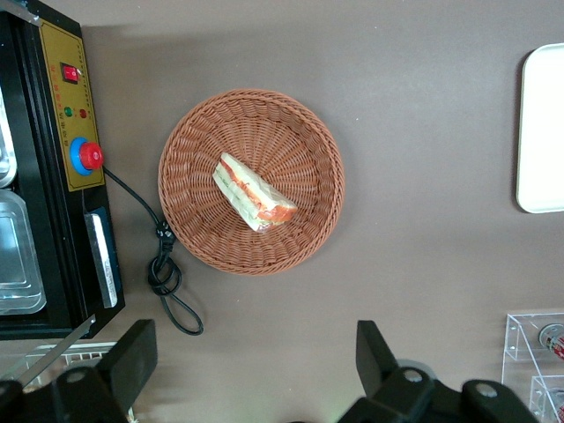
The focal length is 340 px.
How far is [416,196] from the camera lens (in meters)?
0.59

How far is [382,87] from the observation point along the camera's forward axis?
0.55 metres

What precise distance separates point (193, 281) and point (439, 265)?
44.8cm

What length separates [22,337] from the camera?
1.692ft

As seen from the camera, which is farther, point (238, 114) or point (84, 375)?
point (238, 114)

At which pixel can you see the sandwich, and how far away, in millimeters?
(254, 192), 488 millimeters

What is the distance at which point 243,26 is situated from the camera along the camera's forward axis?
1.766 ft

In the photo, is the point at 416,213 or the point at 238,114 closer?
the point at 238,114

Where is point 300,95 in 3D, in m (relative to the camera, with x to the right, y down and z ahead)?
(0.026, -0.197, 0.557)

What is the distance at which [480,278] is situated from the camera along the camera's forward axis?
615mm

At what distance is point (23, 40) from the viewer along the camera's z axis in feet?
1.39

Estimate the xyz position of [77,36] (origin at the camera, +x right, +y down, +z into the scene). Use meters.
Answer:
(-0.317, -0.275, 0.520)

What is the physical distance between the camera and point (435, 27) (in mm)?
530

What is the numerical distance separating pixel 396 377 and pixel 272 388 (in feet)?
2.12

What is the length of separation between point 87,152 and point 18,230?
0.502ft

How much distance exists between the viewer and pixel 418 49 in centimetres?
53.7

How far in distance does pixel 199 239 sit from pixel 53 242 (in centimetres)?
20.5

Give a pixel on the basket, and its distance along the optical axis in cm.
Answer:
(193,133), 54.1 cm

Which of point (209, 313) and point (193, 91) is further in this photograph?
point (209, 313)
